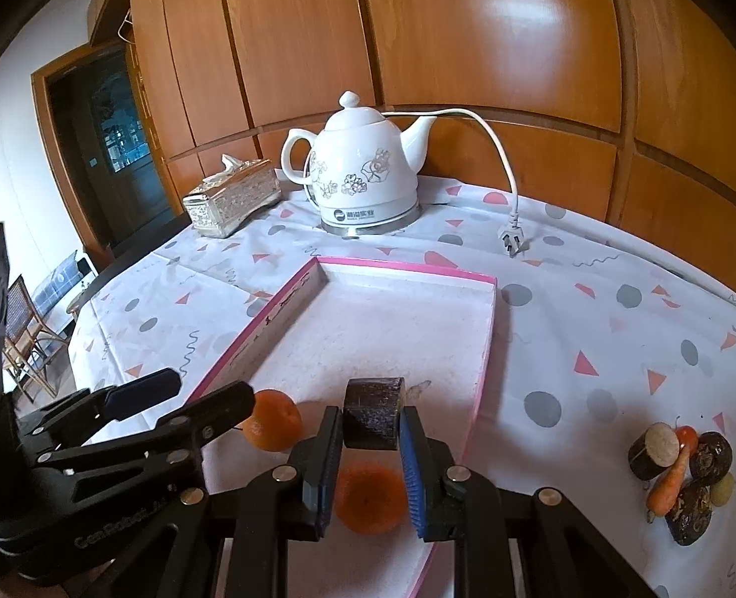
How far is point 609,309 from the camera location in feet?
0.78

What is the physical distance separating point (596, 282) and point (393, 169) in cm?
27.4

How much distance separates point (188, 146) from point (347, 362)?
1.07 m

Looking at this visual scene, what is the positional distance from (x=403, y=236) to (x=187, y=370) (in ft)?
0.98

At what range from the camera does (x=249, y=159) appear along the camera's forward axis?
2.363ft

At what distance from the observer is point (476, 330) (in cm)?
24.0

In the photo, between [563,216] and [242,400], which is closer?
[242,400]

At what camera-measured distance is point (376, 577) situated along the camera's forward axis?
11.1 centimetres

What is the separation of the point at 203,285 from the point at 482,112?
0.46 meters

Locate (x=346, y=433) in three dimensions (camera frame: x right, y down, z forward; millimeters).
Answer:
(-9, 54, 115)

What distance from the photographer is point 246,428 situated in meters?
0.17

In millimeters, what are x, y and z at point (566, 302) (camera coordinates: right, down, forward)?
(188, -1, 247)

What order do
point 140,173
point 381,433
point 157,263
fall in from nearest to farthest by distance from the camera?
point 381,433 → point 157,263 → point 140,173

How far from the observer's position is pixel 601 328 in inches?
8.82

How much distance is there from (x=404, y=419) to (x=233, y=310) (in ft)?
0.91

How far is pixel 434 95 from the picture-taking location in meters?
0.38

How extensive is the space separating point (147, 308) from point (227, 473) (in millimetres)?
326

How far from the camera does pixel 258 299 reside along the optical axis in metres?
0.33

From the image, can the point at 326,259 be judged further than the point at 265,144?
No

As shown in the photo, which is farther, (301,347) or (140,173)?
(140,173)

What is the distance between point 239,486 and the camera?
0.16 m

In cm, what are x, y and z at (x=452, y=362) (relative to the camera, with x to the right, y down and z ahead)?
(6.3, 4.7, 22.0)

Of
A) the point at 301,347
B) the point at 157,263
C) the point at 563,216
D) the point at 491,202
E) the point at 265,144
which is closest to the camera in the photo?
the point at 301,347
